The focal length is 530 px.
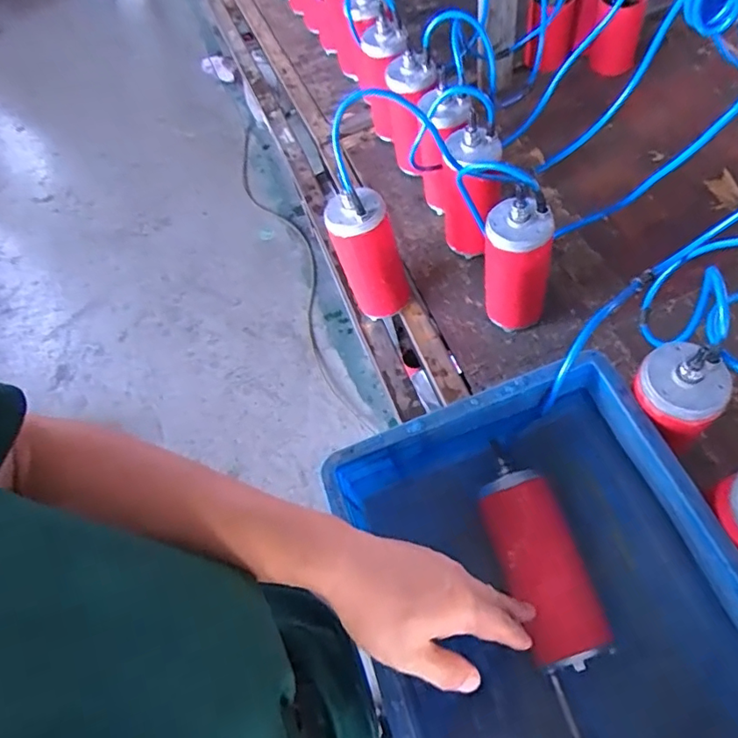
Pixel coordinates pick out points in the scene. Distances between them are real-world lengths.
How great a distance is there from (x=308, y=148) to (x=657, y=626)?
223.1cm

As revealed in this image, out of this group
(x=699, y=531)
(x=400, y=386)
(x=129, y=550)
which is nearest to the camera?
(x=129, y=550)

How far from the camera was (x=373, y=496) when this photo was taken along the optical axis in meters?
0.573

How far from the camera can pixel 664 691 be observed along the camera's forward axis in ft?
1.566

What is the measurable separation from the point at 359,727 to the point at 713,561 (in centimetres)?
31.2

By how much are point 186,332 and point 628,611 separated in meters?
1.564

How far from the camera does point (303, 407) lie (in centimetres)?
161.2

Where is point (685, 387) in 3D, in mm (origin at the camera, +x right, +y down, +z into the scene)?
(278, 16, 438)

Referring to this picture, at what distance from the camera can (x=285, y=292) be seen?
1.773 metres

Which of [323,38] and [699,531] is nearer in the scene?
[699,531]

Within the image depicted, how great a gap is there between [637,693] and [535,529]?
17.1 cm

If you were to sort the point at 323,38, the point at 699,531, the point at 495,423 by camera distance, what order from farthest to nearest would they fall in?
the point at 323,38 > the point at 495,423 > the point at 699,531

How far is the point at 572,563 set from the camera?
0.543 metres

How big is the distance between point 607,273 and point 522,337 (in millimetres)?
148

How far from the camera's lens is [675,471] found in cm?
44.6

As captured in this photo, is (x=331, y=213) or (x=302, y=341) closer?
(x=331, y=213)

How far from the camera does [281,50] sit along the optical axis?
103.4cm

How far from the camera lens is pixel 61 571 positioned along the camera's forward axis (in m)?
0.265

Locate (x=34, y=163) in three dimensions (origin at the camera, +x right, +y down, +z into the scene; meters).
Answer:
(-1.395, -0.871, 2.338)

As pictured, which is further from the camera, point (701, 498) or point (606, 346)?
point (606, 346)

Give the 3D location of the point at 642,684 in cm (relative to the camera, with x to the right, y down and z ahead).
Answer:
(25.9, 29.8, 48.7)

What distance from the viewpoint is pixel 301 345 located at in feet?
5.417

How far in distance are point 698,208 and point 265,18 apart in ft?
3.083
